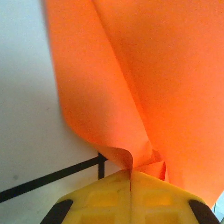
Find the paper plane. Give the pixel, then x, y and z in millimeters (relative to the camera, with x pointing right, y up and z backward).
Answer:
[186, 84], at (37, 14, -89)

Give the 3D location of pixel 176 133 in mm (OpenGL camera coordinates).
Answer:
(36, -12, -101)

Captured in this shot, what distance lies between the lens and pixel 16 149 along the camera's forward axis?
0.210 feet

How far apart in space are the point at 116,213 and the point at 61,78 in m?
0.05

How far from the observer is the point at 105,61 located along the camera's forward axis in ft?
0.25

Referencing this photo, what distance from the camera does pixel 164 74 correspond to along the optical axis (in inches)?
3.44

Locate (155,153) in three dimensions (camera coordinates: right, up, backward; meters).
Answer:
(0.025, -0.024, -0.105)

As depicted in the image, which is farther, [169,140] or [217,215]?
[217,215]

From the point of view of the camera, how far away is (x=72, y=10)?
2.55 inches

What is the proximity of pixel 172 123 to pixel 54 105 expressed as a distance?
2.45 inches

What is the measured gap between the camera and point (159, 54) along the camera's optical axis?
0.08 meters

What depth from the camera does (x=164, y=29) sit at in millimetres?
78

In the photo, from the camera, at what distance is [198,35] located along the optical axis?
7.9cm

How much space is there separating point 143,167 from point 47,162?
0.05m

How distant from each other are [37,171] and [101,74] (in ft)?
0.15

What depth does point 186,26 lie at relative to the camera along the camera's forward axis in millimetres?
77

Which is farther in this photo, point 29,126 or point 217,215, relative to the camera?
point 217,215

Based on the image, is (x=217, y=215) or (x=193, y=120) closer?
(x=193, y=120)
